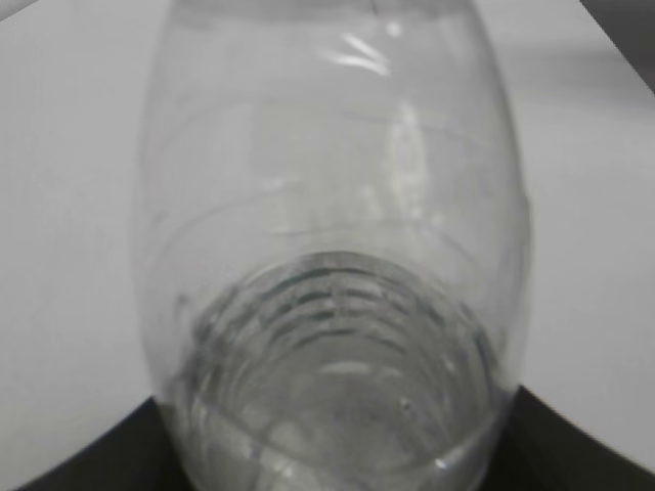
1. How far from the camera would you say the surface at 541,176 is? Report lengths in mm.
Approximately 262mm.
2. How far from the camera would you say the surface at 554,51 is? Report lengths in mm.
Approximately 380mm.
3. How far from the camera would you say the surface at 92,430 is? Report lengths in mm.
Approximately 159mm.
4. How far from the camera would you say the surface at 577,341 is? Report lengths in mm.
Approximately 174mm.
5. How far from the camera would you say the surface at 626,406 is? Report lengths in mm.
Approximately 153mm.
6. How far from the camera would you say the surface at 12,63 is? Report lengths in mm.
Approximately 389mm.
